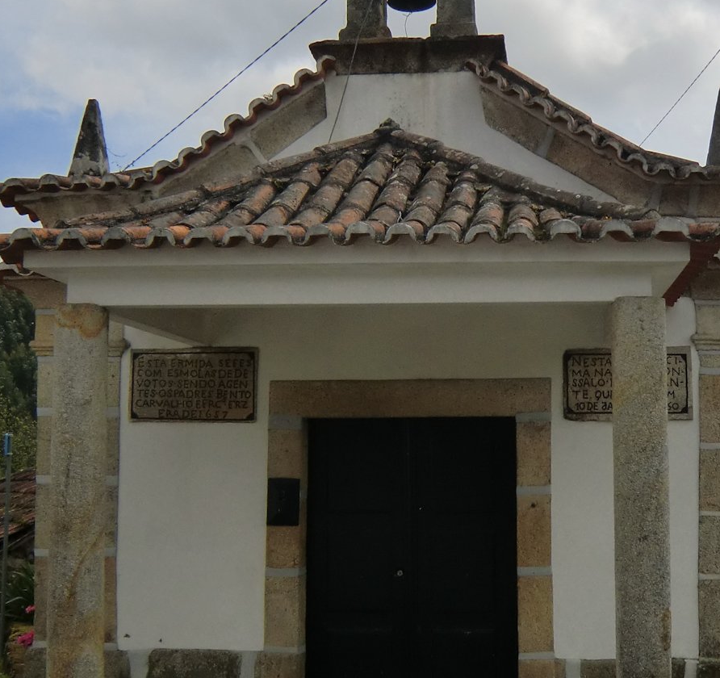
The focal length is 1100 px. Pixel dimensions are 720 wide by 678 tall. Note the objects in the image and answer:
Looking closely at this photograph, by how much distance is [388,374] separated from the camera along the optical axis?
22.4 feet

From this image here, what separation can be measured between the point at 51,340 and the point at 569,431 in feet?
11.1

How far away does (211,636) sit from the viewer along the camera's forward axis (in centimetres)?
682

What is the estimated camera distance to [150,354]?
7.00 metres

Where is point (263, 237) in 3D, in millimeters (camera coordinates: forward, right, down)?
(4920, -426, -453)

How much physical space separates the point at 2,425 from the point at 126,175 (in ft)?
132

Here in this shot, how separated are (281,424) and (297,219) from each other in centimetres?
194

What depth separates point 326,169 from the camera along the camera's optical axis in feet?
20.5

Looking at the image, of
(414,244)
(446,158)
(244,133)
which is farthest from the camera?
(244,133)

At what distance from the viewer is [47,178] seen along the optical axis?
283 inches

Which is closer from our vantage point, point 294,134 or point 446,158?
point 446,158

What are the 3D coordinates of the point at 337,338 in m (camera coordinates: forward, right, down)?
(6.85, -0.13, -0.01)

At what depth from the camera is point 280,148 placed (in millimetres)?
7591

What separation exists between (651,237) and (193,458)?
3402 mm

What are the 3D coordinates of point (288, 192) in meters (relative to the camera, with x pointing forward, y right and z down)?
(5.69, -0.37, -0.76)

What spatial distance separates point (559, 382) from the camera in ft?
21.8

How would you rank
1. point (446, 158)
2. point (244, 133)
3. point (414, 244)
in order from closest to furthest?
1. point (414, 244)
2. point (446, 158)
3. point (244, 133)

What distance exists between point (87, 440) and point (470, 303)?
76.3 inches

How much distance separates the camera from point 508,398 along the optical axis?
263 inches

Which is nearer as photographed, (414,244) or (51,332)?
(414,244)

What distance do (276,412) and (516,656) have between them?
208 centimetres

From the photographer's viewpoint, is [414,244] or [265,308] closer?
[414,244]

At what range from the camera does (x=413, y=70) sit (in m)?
7.56
